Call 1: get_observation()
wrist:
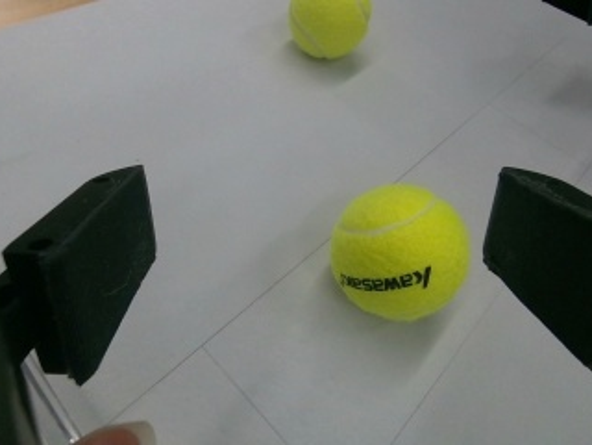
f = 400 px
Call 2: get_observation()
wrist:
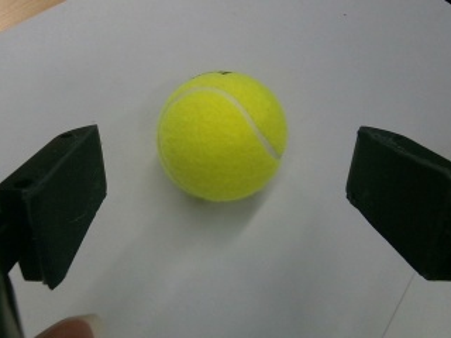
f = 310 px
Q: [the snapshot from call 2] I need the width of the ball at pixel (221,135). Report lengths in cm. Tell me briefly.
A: Around 6.2 cm across.
